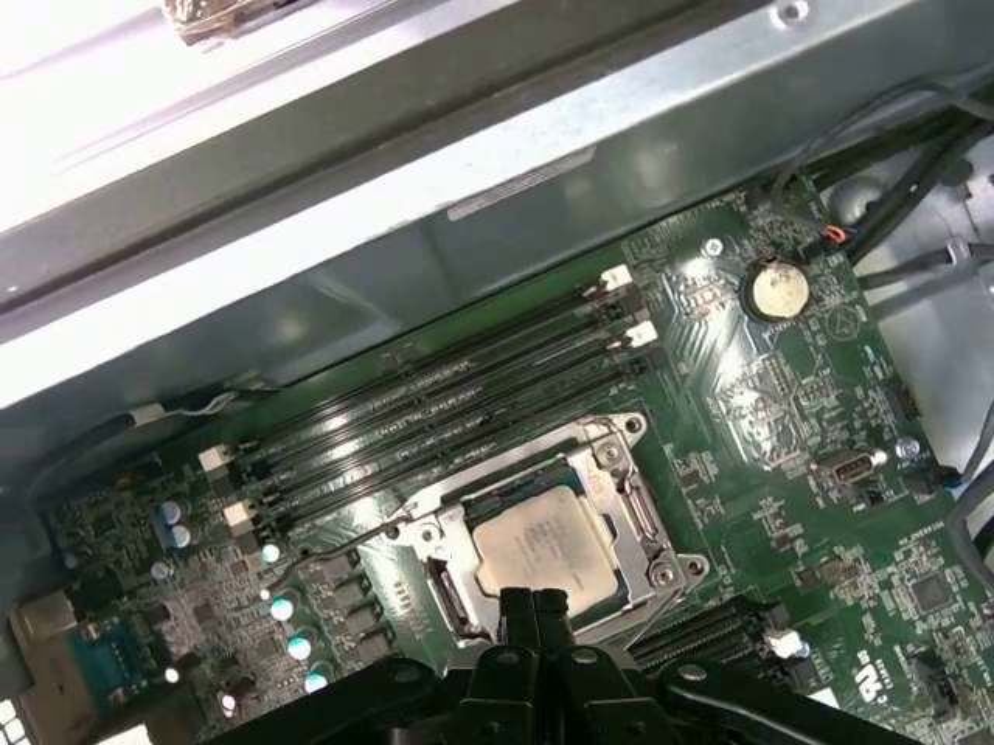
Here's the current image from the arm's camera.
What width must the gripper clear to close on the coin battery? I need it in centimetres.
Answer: 2.4
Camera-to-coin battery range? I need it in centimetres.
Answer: 21.5
